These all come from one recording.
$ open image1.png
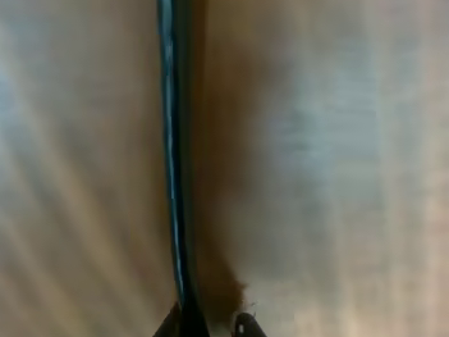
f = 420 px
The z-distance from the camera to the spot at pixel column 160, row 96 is 7 centimetres.
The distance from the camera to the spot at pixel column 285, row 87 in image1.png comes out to 7 centimetres.
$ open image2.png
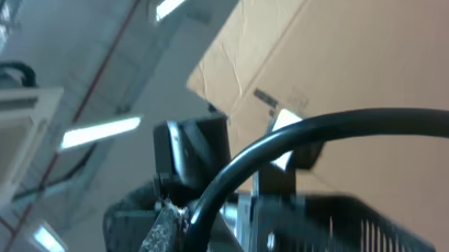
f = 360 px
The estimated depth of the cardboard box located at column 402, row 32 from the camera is 82 centimetres.
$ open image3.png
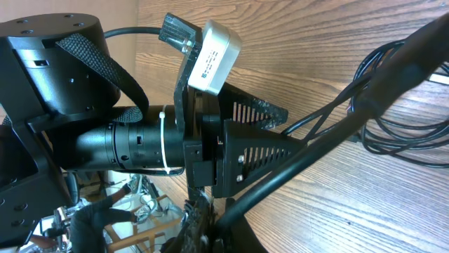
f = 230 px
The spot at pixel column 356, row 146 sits 33 centimetres from the camera.
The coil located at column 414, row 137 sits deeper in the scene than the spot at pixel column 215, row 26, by 14 centimetres.
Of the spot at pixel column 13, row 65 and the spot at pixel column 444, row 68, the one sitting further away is the spot at pixel column 444, row 68.
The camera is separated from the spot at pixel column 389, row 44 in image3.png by 28 centimetres.
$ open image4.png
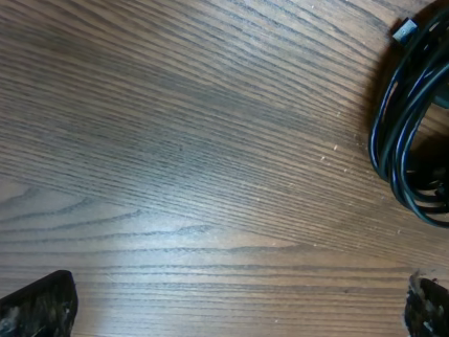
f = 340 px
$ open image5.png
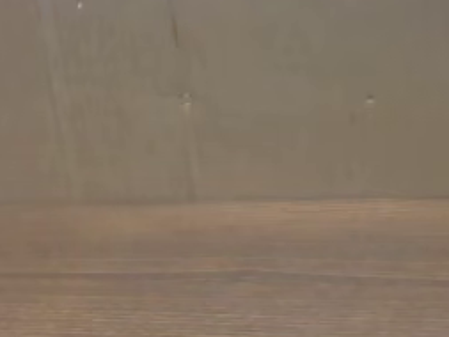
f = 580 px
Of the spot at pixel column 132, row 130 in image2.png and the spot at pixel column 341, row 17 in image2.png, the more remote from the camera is the spot at pixel column 132, row 130 in image2.png.
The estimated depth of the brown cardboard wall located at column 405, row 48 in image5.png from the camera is 57 centimetres.
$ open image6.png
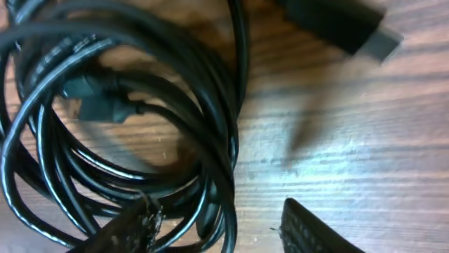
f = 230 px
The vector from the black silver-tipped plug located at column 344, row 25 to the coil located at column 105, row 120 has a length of 11 centimetres.
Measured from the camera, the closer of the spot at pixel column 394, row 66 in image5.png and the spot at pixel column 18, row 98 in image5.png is the spot at pixel column 394, row 66 in image5.png.
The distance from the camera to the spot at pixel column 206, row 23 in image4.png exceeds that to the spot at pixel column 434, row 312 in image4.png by 10 centimetres.
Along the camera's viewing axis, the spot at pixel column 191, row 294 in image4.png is 26 centimetres out.
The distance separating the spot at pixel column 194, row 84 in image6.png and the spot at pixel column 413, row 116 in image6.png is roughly 9 centimetres.
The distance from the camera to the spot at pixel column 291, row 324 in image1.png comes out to 10 centimetres.
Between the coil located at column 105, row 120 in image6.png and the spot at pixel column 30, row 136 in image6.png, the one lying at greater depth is the spot at pixel column 30, row 136 in image6.png.
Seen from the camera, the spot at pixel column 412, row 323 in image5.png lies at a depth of 41 centimetres.
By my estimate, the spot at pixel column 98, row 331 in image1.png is 9 centimetres from the camera.
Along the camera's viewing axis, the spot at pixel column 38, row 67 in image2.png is 234 centimetres out.
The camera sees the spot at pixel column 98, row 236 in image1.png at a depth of 8 centimetres.
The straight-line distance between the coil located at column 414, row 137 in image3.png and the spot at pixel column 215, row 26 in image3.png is 29 centimetres.
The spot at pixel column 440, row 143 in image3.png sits 26 centimetres from the camera.
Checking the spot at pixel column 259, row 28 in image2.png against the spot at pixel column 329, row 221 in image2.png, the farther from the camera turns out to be the spot at pixel column 259, row 28 in image2.png.
